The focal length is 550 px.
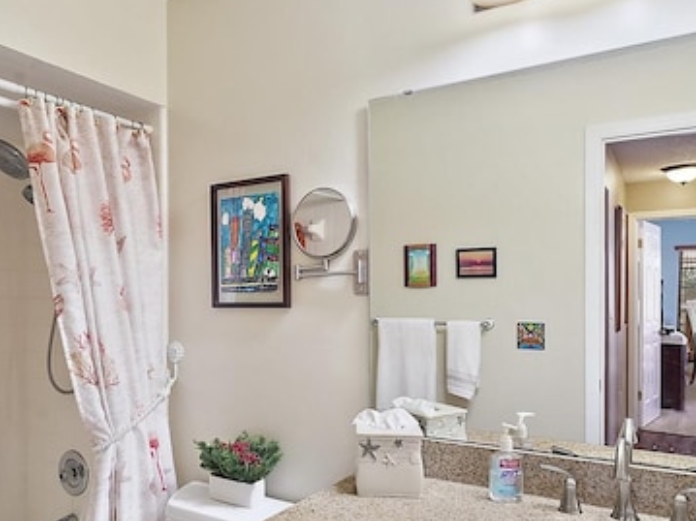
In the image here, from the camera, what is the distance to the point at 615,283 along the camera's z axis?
1.41 meters

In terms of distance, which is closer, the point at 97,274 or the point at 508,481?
the point at 508,481

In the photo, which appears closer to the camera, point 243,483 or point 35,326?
point 243,483

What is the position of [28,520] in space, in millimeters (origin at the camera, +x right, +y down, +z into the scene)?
(-1395, 1132, 2212)

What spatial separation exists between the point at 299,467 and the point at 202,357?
1.72 ft

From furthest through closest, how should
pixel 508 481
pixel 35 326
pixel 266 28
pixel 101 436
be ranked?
1. pixel 35 326
2. pixel 266 28
3. pixel 101 436
4. pixel 508 481

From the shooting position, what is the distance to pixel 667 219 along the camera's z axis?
138cm

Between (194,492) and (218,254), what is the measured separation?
80 cm

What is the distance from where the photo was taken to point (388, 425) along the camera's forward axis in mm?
1374

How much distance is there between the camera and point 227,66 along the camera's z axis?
194 cm

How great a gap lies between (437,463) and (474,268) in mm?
536

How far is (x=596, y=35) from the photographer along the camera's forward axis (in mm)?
1436

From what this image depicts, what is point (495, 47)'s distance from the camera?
1541 millimetres

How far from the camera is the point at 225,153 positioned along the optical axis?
6.32ft

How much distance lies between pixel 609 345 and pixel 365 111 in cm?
93

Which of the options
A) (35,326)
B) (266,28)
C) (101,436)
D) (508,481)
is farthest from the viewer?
(35,326)

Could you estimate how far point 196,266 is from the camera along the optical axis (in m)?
1.96

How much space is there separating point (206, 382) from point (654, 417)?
1.34 m

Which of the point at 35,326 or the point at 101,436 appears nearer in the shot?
the point at 101,436

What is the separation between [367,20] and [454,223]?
2.21ft

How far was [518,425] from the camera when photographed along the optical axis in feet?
4.71

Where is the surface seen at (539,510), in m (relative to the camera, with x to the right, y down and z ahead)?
(0.43, 0.57, 1.27)

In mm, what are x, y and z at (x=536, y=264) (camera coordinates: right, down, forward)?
(471, 15, 1463)
